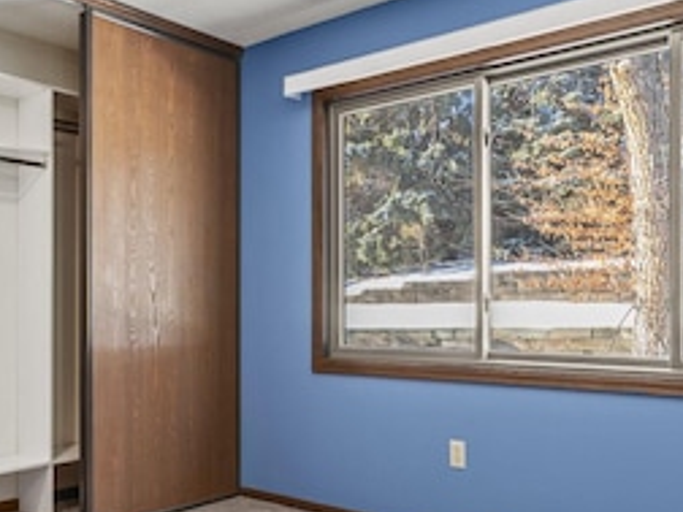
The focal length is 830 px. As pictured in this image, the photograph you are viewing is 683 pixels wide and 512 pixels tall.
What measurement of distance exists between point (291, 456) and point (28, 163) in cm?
195

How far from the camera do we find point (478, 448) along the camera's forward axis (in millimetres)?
3486

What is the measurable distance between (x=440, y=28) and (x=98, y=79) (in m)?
1.54

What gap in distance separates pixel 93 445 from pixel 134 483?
313 millimetres

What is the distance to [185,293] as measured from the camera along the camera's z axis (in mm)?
4118

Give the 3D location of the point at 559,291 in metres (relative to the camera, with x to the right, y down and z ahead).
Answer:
(0.86, 0.15, 3.44)

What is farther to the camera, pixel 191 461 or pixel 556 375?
pixel 191 461

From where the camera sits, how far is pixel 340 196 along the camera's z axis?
4153 mm

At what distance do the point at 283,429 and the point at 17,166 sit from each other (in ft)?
6.14

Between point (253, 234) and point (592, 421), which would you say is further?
point (253, 234)

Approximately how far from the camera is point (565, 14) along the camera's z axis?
3.25 meters

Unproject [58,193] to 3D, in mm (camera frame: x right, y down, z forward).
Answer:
(-1473, -319, 4179)

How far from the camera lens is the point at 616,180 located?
3.31 meters

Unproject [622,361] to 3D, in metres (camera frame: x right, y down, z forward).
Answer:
(1.05, 0.41, 3.25)

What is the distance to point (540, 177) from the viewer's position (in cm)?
353

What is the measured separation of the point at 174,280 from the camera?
406 cm

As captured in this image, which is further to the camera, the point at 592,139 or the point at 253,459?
the point at 253,459

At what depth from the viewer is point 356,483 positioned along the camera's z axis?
3875mm

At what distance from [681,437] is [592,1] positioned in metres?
1.59

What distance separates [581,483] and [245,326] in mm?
1916

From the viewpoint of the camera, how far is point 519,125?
360 centimetres
